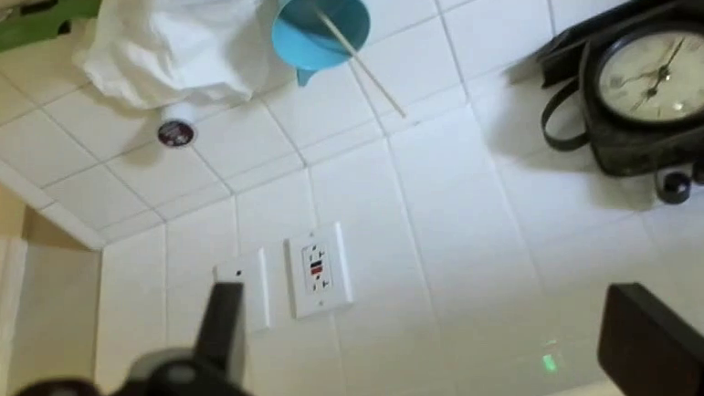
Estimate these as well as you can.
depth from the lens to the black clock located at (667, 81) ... 737 mm
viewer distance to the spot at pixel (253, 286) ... 803 mm
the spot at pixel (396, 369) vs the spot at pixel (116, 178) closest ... the spot at pixel (396, 369)
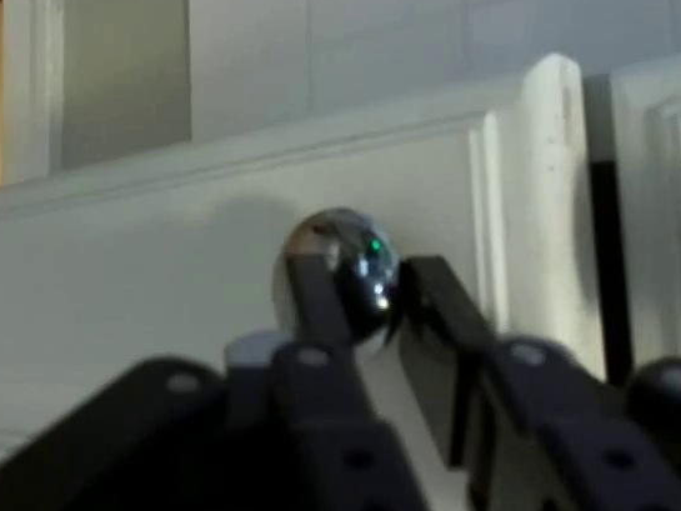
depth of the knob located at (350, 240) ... 179 mm
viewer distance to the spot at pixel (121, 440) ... 106 mm
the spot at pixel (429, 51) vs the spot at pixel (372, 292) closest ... the spot at pixel (372, 292)
